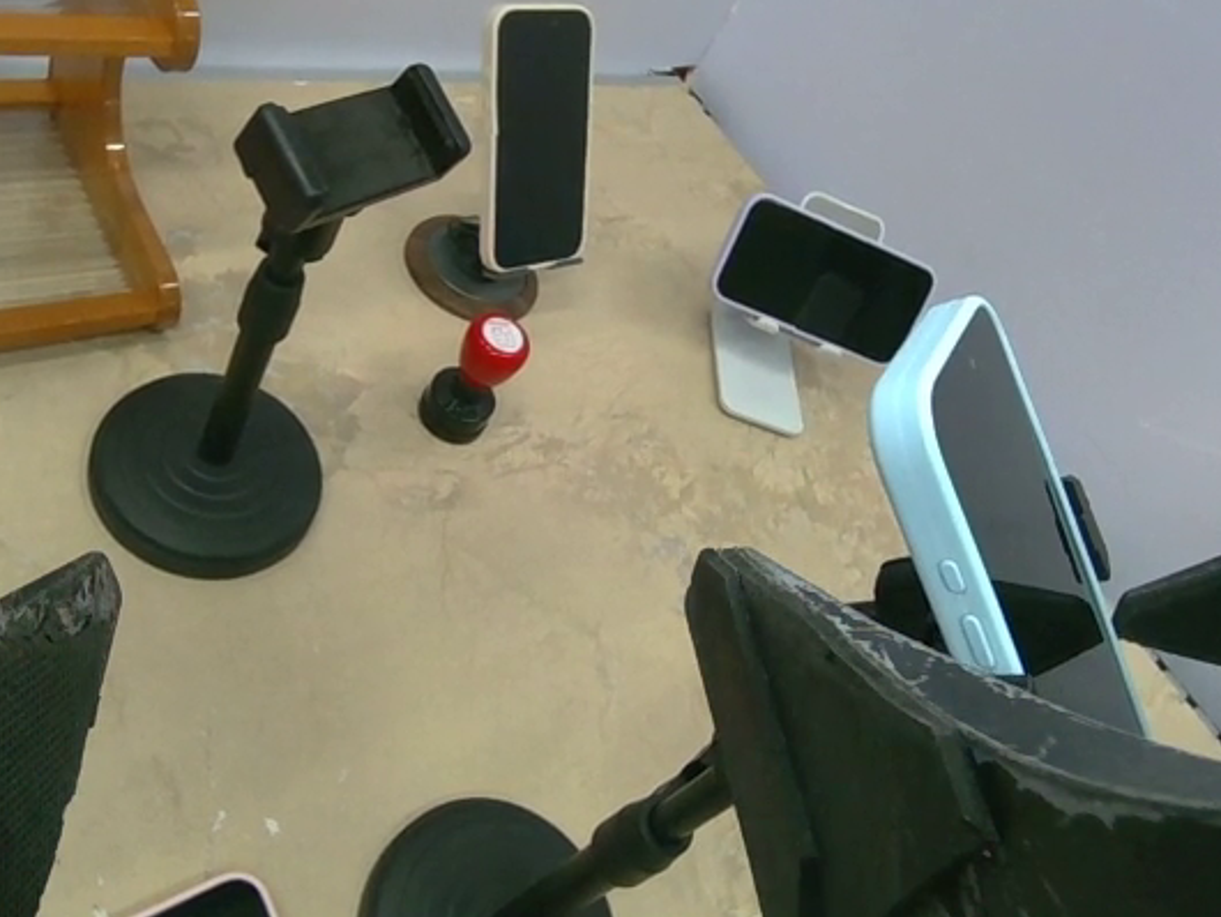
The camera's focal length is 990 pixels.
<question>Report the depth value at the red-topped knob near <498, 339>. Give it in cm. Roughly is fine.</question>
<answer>52 centimeters</answer>
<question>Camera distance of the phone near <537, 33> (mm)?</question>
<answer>549 millimeters</answer>
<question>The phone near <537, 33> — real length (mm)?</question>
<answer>148 millimeters</answer>
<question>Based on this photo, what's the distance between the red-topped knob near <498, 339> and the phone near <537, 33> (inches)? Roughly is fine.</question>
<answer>7 inches</answer>
